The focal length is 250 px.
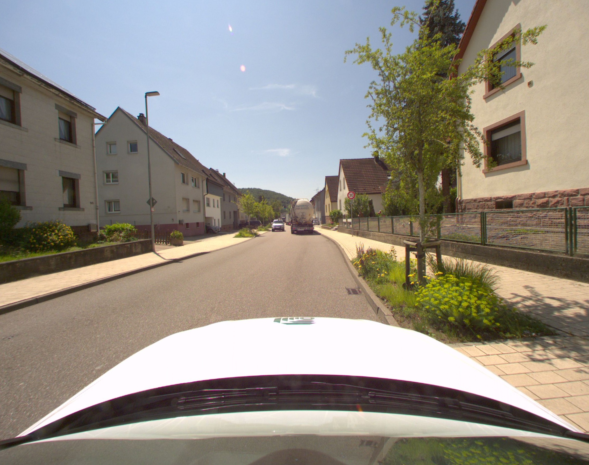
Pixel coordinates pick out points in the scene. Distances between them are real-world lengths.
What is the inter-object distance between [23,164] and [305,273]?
1191 cm

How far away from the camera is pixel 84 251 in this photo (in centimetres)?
872

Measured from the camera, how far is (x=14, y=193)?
32.0 feet

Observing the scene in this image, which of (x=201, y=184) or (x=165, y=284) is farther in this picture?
(x=201, y=184)

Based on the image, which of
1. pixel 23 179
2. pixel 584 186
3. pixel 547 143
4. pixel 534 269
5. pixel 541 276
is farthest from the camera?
pixel 23 179

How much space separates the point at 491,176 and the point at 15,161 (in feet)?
59.7

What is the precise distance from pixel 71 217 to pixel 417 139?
48.9 feet

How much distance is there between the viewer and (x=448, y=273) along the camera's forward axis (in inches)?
148

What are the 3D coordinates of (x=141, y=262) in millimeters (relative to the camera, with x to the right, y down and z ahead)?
(-5713, 1088, 9301)

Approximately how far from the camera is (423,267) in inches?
174

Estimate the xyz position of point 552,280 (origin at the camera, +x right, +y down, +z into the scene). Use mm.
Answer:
(4742, 864, 4740)

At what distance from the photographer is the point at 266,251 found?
1235cm

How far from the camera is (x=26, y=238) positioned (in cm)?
802

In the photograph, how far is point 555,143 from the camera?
23.8ft

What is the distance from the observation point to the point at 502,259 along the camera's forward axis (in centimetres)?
616

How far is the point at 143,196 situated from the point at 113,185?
3.08 meters

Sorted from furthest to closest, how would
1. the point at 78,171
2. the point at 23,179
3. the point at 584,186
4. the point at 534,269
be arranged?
1. the point at 78,171
2. the point at 23,179
3. the point at 584,186
4. the point at 534,269

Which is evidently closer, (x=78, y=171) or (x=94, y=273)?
(x=94, y=273)

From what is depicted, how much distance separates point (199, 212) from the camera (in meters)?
28.7

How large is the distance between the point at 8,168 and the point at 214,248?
861 cm

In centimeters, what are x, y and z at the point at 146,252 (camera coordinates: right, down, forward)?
(-741, 95, 1249)

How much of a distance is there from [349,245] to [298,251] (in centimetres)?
297

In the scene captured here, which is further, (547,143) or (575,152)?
(547,143)
